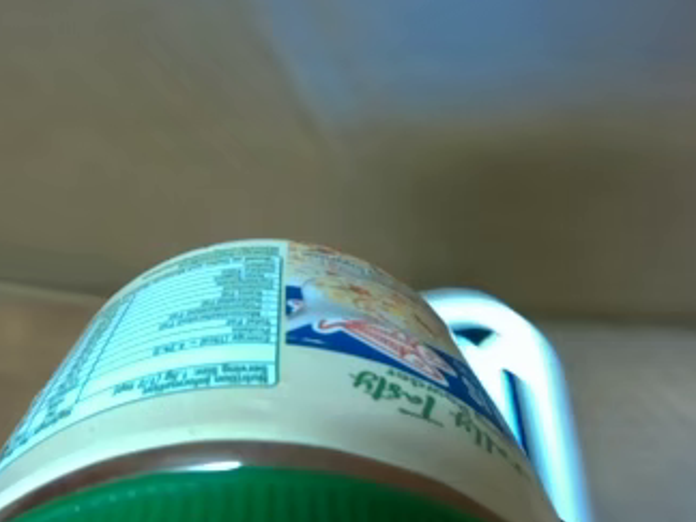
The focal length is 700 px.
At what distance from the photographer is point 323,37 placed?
0.610 ft

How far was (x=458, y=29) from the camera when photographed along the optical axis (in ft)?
0.571

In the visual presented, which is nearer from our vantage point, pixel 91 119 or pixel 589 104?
pixel 589 104

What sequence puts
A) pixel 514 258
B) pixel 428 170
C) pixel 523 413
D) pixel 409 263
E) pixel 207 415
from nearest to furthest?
pixel 207 415 < pixel 523 413 < pixel 428 170 < pixel 514 258 < pixel 409 263

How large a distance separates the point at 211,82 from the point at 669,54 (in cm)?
12.3

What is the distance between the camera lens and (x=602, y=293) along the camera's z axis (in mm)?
268

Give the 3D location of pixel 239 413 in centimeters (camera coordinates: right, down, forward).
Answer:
(-1.0, 1.4, 6.2)

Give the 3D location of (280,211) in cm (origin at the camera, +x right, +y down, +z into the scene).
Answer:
(-2.7, -1.9, 27.0)

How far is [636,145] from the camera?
19.8 centimetres

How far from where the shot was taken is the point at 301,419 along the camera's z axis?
0.063m

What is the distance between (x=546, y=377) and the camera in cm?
19.0

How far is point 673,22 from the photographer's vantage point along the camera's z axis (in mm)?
161

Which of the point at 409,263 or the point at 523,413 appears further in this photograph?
the point at 409,263

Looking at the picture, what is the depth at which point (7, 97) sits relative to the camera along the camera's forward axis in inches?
9.69

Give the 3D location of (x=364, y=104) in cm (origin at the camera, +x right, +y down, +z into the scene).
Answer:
(0.4, -4.5, 20.6)

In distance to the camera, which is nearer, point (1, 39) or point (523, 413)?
point (523, 413)

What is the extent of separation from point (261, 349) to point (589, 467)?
212 millimetres

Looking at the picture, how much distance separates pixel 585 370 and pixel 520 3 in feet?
0.506

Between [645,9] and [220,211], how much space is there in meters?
0.172

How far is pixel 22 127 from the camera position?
0.262 meters

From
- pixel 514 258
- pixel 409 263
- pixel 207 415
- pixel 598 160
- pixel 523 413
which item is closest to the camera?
pixel 207 415

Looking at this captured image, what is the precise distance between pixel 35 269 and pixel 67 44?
220mm

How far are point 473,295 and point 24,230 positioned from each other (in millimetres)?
257
